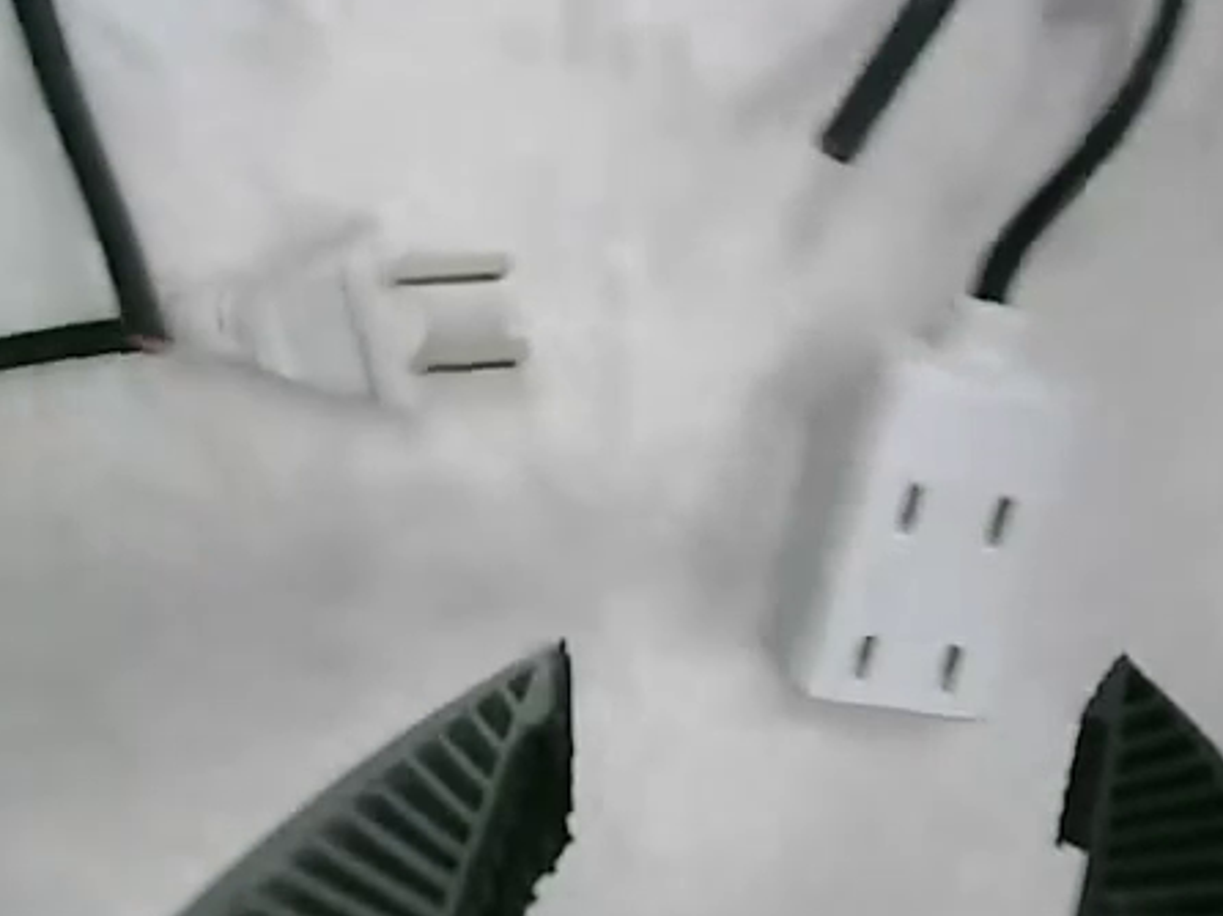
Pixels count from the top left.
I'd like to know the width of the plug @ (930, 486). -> 34 mm
